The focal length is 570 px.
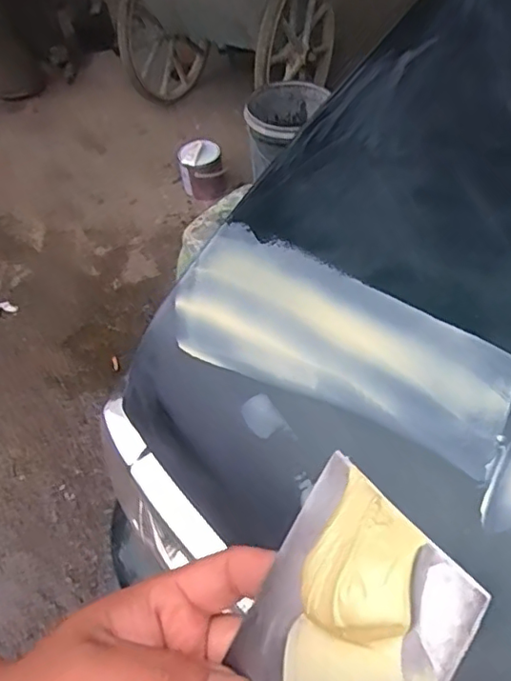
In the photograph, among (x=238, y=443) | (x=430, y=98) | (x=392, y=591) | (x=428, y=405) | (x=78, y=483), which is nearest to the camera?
(x=392, y=591)

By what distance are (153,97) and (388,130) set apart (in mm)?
1750

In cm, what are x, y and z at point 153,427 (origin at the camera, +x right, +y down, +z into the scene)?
(-7.8, 6.6, 44.2)

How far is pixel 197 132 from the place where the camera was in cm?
205.1

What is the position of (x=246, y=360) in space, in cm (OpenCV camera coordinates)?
(-0.6, 1.4, 40.3)

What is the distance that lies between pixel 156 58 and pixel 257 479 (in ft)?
6.359

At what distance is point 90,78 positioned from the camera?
1885mm

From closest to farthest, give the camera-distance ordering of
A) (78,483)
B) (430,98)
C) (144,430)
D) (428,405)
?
1. (428,405)
2. (144,430)
3. (430,98)
4. (78,483)

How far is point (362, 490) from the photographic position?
20.2cm

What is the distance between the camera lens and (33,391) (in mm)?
1586

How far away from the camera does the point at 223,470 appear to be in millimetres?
395

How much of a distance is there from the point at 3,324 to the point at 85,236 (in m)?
0.363

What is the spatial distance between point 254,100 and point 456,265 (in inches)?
61.99

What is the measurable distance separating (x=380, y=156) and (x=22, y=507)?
126.2 centimetres

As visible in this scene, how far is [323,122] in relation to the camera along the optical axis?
515mm

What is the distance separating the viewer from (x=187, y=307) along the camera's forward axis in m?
0.440

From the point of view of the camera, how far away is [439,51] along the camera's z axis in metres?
0.557

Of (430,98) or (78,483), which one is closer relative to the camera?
(430,98)

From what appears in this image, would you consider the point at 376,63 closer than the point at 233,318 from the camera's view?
No

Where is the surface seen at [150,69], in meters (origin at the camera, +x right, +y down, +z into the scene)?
(-0.369, -0.953, 1.982)

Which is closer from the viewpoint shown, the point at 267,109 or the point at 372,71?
the point at 372,71

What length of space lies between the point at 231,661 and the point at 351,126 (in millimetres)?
435

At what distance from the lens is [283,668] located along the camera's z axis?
20.0 cm
